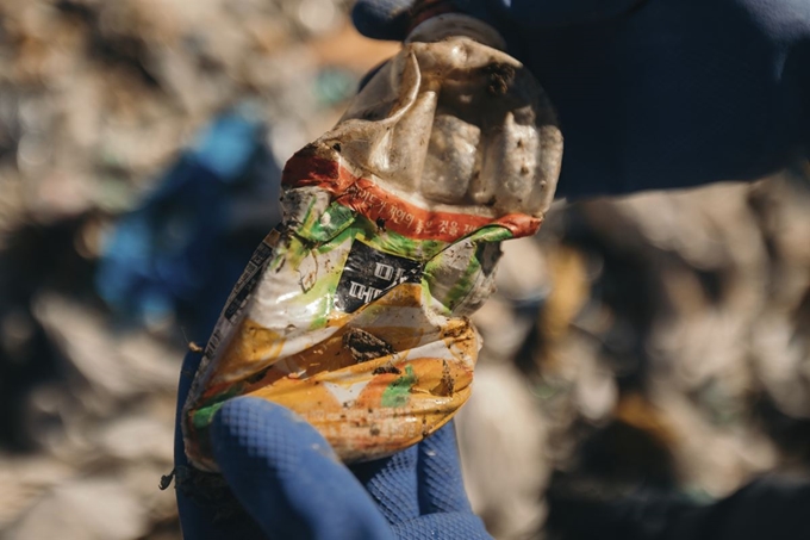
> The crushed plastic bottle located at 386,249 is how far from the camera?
30.5 centimetres
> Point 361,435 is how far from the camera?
29.0 centimetres
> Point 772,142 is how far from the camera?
32.0 centimetres
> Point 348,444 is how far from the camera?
28.8 centimetres
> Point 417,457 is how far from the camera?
33.7 centimetres
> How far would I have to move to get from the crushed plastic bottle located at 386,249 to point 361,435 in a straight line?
5.1 centimetres
